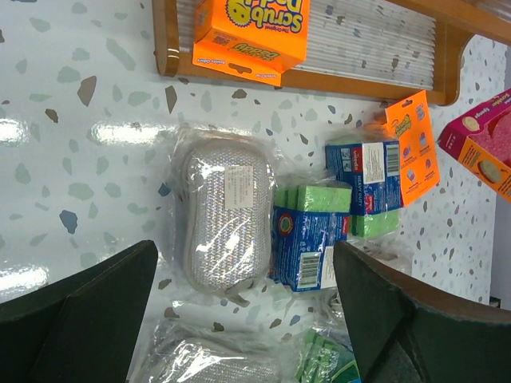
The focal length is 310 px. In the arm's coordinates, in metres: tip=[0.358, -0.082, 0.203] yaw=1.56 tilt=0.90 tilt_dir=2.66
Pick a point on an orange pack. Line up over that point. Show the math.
Orange pack: at (252, 40)
Where the gripper would land: (154, 207)
Offset right in the picture ≈ 0.073 m
Offset up in the picture ≈ 0.154 m
Picture right, in the arm's axes = (cos(yaw), sin(yaw)) = (cos(1.56), sin(1.56)) = (0.011, 1.000)
Picture up, in the arm's axes = (-sin(yaw), cos(yaw)) = (-1.000, 0.011)
Move = offset right · picture right + offset up · picture up = 0.073 · (0.011, 1.000) + 0.154 · (-1.000, 0.011) = (-0.153, 0.075) m
New position = tip + move = (0.358, -0.082) + (-0.153, 0.075) = (0.205, -0.007) m
Length of the move = √((-0.153)² + 0.075²) = 0.170 m
Lined up already (within 0.02 m)? 0.170 ≥ 0.02, so no
